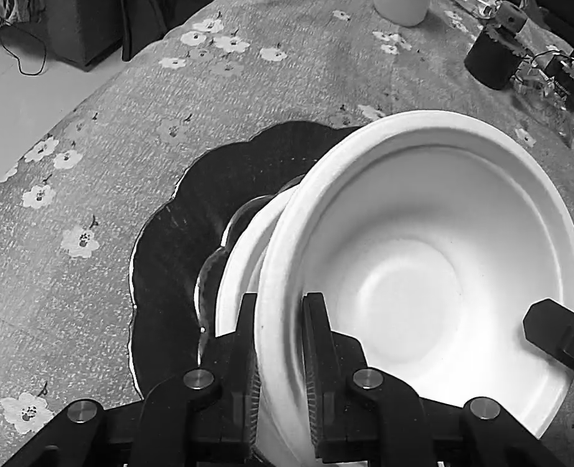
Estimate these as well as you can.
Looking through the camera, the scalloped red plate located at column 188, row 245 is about 158 mm away.
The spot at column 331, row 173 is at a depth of 104 mm.
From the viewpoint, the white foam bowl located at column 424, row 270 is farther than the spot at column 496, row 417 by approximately 87 mm.
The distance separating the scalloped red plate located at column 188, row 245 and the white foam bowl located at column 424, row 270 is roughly 99 mm.
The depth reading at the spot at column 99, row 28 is 1138 mm.
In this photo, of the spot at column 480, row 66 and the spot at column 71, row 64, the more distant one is the spot at column 71, row 64.
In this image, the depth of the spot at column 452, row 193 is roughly 138 mm.
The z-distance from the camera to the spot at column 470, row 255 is 151 mm.
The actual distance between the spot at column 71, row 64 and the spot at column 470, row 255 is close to 1579 mm.
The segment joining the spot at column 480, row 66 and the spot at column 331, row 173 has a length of 359 mm.
